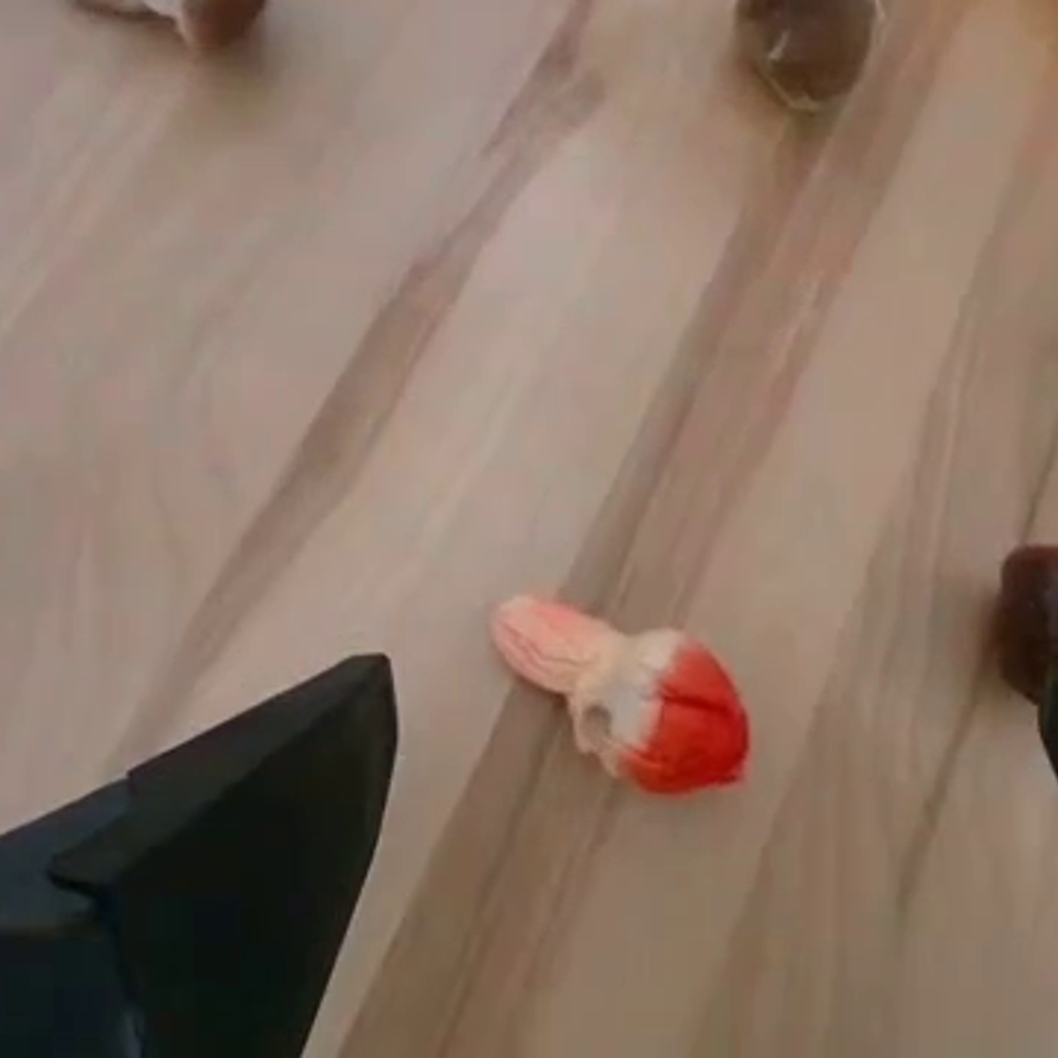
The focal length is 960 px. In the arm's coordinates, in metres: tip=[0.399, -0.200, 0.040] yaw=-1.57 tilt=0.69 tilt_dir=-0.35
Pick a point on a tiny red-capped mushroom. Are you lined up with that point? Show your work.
Tiny red-capped mushroom: at (653, 700)
Going straight down, the gripper lands at: (650, 725)
Gap right in the image ≈ 0.001 m
Gap up in the image ≈ 0.004 m
Image right, in the arm's axes = (cos(yaw), sin(yaw)) = (cos(-1.57), sin(-1.57)) = (0.001, -1.000)
Image up, in the arm's axes = (-sin(yaw), cos(yaw)) = (1.000, 0.001)
Move = gap right × image right + gap up × image up = 0.001 × (0.001, -1.000) + 0.004 × (1.000, 0.001) = (0.004, -0.001) m
New position = tip + move = (0.399, -0.200) + (0.004, -0.001) = (0.403, -0.201) m
Distance to move = √(0.004² + (-0.001)²) = 0.004 m
Lined up (within 0.02 m)? 0.004 < 0.02, so yes
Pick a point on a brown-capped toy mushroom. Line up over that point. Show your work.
Brown-capped toy mushroom: at (809, 57)
Going straight down, the gripper lands at: (650, 725)
Gap right in the image ≈ 0.034 m
Gap up in the image ≈ 0.125 m
Image right, in the arm's axes = (cos(yaw), sin(yaw)) = (cos(-1.57), sin(-1.57)) = (0.001, -1.000)
Image up, in the arm's axes = (-sin(yaw), cos(yaw)) = (1.000, 0.001)
Move = gap right × image right + gap up × image up = 0.034 × (0.001, -1.000) + 0.125 × (1.000, 0.001) = (0.125, -0.034) m
New position = tip + move = (0.399, -0.200) + (0.125, -0.034) = (0.524, -0.234) m
Distance to move = √(0.125² + (-0.034)²) = 0.130 m
Already lined up (within 0.02 m)? 0.130 ≥ 0.02, so no
